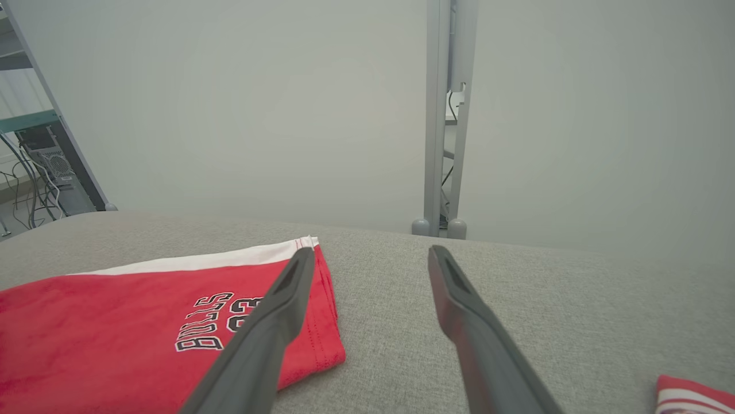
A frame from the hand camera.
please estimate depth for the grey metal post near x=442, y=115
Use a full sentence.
In camera coordinates, the grey metal post near x=442, y=115 has a depth of 52.2 cm.

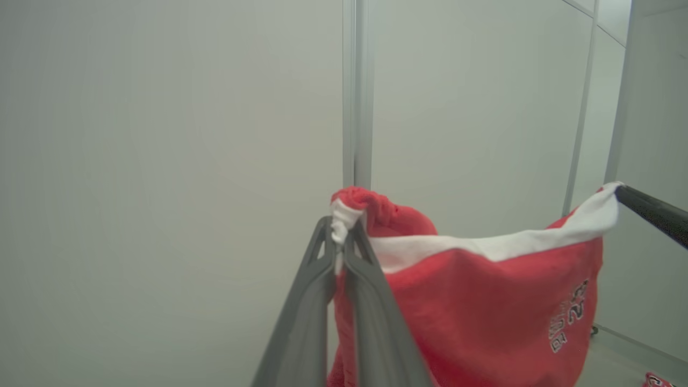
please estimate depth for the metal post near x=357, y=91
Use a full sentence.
In camera coordinates, the metal post near x=357, y=91 has a depth of 50.2 cm.

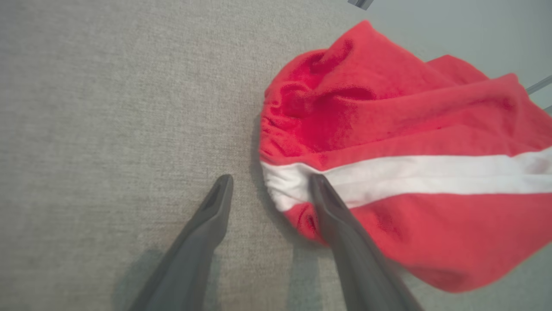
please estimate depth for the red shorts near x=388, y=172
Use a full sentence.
In camera coordinates, the red shorts near x=388, y=172 has a depth of 10.0 cm.

